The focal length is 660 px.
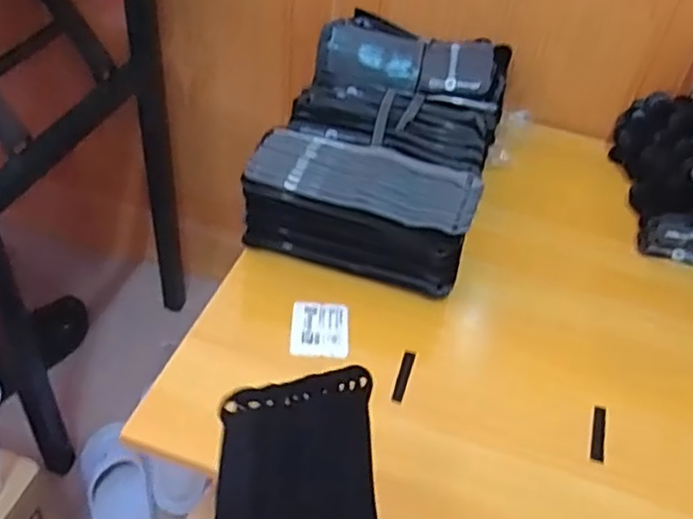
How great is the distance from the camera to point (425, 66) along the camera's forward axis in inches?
30.52

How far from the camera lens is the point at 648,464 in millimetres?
518

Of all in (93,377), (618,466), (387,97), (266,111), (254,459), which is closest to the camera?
(254,459)

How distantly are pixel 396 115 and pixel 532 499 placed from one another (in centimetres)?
39.6

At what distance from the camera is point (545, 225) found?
71.4 cm

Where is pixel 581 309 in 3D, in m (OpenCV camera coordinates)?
(0.225, 0.048, 0.636)

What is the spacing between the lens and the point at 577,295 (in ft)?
2.123

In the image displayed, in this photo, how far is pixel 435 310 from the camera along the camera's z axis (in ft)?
1.985

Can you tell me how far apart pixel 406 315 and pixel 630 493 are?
0.226 metres

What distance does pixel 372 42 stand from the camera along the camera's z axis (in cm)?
78.5

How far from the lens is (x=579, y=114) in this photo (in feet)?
2.829

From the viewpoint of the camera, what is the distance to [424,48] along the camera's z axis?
0.787 metres

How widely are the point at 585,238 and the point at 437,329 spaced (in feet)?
0.751

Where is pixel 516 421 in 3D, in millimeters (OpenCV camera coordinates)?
(138, 131, 536)

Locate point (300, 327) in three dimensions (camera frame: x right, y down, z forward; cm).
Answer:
(-4.0, 6.0, 58.2)

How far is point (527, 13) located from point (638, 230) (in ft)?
0.961

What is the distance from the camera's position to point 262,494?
0.349 metres

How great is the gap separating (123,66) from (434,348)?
1.868 feet

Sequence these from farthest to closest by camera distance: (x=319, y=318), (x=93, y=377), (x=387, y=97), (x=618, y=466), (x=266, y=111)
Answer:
(x=93, y=377) > (x=266, y=111) > (x=387, y=97) > (x=319, y=318) > (x=618, y=466)

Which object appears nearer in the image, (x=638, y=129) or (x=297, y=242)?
(x=297, y=242)

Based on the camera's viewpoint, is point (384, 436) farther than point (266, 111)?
No

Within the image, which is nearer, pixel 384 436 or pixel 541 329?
pixel 384 436

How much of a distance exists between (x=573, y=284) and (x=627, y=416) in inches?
6.04
